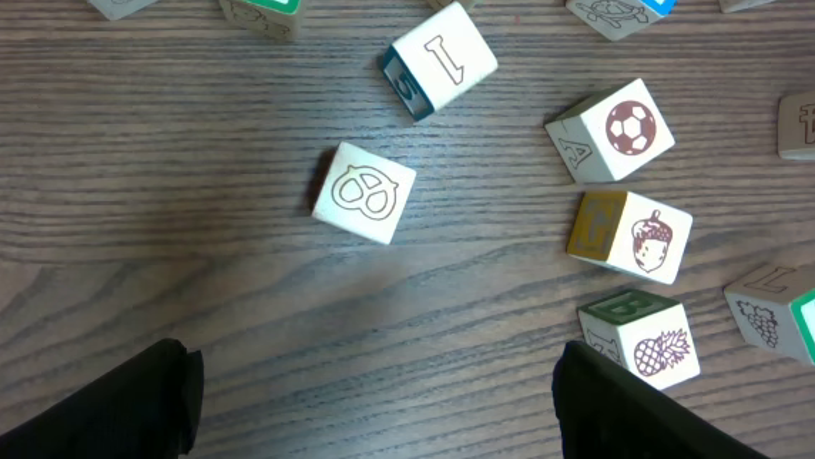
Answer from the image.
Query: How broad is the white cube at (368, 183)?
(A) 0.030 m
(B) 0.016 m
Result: A
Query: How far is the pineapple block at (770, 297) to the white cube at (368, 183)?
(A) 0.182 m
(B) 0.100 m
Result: A
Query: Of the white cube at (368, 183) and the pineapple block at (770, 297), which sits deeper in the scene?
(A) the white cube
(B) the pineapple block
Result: B
